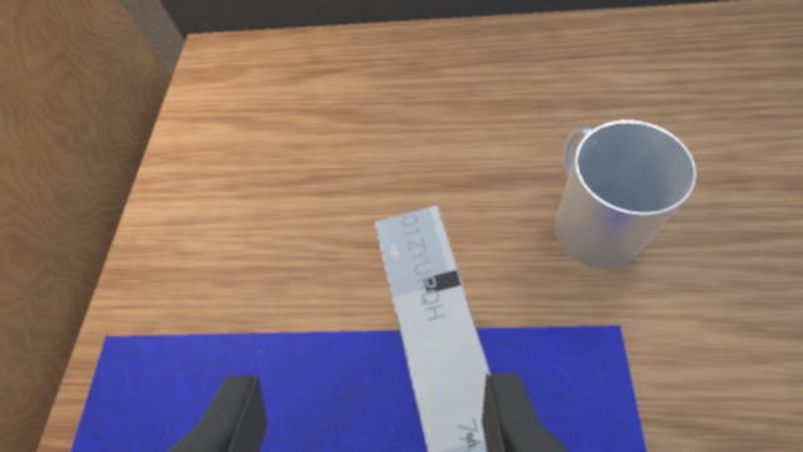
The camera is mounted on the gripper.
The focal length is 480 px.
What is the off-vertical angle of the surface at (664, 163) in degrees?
1
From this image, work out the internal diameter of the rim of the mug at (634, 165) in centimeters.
10
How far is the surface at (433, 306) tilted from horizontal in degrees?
0
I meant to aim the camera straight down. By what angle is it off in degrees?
29
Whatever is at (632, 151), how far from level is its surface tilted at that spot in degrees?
89
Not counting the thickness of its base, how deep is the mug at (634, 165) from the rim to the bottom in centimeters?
12
